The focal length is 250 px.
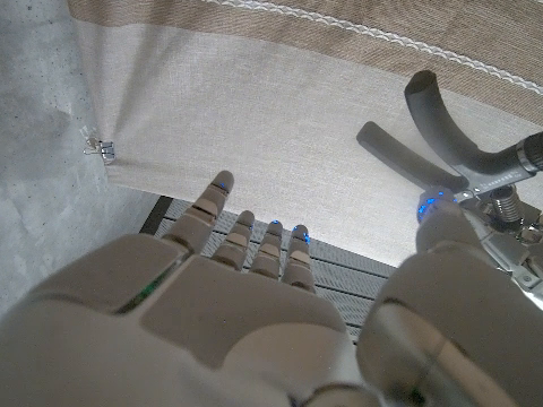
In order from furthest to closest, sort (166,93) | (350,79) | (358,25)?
(166,93) > (350,79) > (358,25)

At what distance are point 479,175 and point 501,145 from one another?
53.2 centimetres

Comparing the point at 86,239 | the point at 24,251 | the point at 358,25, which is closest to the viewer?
the point at 358,25

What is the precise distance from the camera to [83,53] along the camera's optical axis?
583 millimetres

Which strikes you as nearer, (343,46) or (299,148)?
(343,46)

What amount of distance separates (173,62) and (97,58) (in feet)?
0.544

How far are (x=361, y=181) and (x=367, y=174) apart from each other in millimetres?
23

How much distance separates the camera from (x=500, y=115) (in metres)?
0.521

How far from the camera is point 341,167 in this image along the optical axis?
651 mm

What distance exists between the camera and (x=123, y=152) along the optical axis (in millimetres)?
735

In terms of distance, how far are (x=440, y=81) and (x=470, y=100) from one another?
7.7 centimetres

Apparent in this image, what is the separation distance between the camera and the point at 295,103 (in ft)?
1.892

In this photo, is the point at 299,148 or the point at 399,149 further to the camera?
the point at 299,148

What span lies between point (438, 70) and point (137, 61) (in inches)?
24.84

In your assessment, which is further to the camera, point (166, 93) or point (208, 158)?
point (208, 158)

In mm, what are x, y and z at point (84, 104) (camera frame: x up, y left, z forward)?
(255, 523, 751)

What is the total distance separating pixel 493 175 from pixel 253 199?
2.015ft

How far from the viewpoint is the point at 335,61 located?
515 mm

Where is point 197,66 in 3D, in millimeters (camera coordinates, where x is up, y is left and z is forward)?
(272, 157, 563)

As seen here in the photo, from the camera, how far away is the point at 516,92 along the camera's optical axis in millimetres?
492

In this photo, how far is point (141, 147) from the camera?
715 mm

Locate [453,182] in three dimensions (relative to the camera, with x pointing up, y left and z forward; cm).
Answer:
(1.7, -15.7, 21.1)

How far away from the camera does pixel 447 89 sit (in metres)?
0.509
